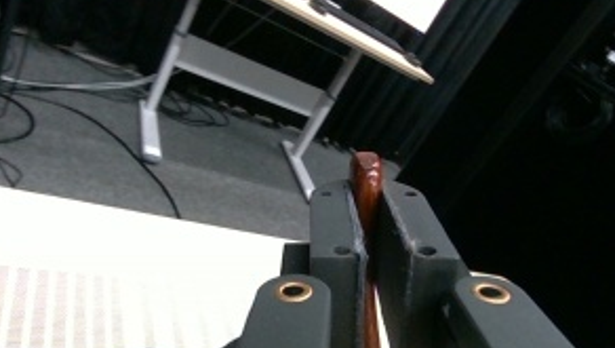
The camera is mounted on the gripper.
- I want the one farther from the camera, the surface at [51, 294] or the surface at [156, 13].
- The surface at [156, 13].
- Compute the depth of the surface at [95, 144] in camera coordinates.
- Approx. 1.68 meters.
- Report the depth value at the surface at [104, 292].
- Approx. 0.36 meters.
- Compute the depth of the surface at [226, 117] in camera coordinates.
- Approx. 2.43 meters.
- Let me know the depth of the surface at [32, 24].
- Approx. 2.00 meters.
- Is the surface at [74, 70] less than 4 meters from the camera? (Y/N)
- Y.
